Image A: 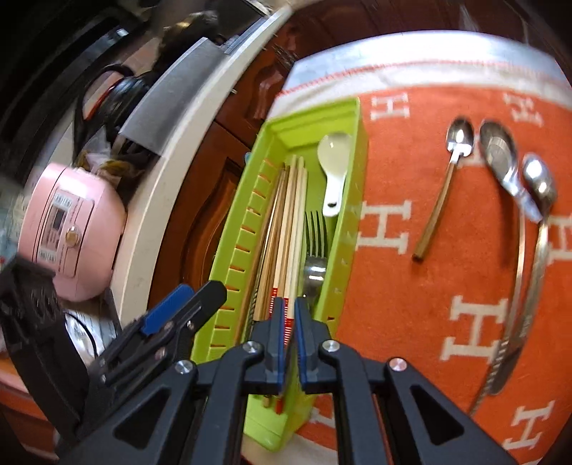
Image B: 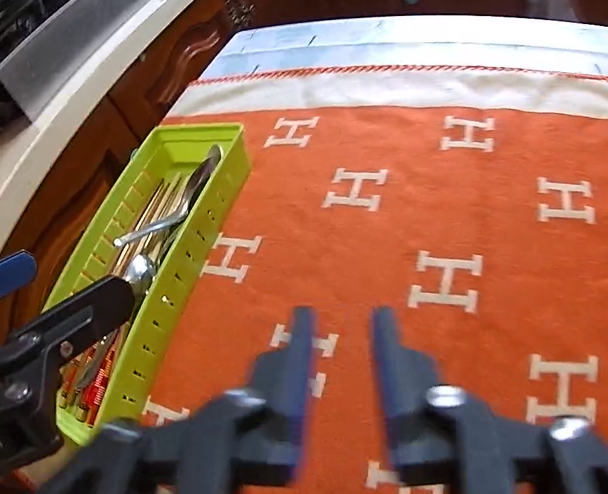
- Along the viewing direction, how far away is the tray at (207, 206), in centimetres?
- Approximately 32.9 cm.
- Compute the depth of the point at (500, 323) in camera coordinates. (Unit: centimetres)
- Approximately 24.1 cm.
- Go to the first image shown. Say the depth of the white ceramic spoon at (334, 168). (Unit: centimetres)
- Approximately 19.2 cm.
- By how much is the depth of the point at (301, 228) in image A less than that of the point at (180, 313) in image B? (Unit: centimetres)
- 11.7 cm.
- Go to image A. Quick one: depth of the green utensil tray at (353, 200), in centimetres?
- Approximately 15.3 cm.
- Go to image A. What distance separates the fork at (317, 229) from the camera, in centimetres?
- Approximately 19.5 cm.
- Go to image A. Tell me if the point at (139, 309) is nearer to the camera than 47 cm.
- Yes.
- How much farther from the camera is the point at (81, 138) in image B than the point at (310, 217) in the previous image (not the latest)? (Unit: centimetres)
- 27.0 cm.
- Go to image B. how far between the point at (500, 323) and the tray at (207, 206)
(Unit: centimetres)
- Approximately 23.9 cm.
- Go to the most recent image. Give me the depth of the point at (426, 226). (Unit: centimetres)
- Approximately 29.7 cm.
